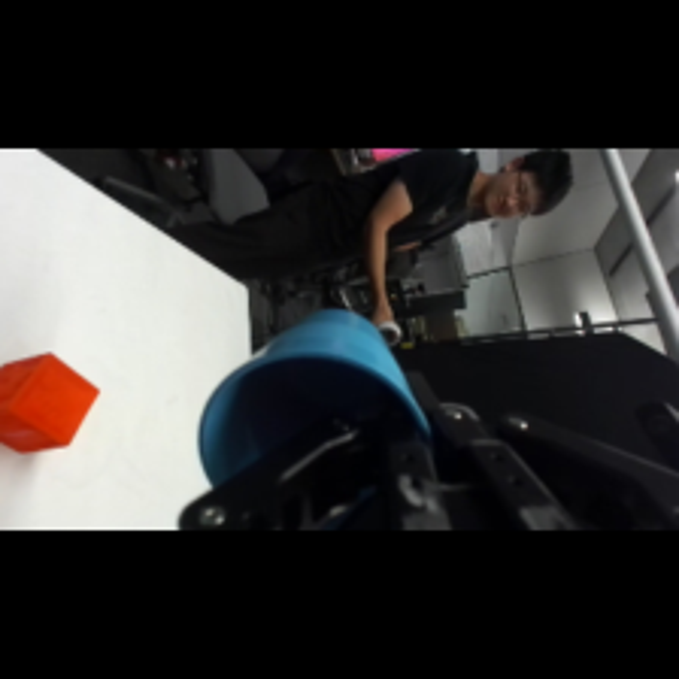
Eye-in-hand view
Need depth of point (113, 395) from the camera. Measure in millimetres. 395 mm.
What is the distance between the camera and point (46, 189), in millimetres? 371 mm.
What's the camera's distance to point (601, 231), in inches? 152.2 in.
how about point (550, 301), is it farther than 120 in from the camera Yes.
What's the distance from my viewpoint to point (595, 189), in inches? 134.6 in.
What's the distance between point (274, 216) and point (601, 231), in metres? 4.042 m.
